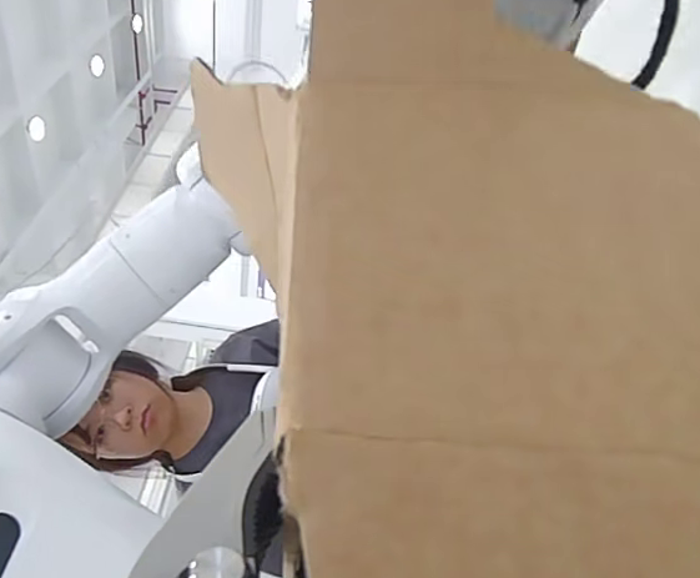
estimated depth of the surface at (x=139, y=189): 6.738 meters
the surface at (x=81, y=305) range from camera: 0.547 meters
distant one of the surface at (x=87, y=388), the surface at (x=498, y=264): The surface at (x=87, y=388)
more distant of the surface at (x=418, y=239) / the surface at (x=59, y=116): The surface at (x=59, y=116)
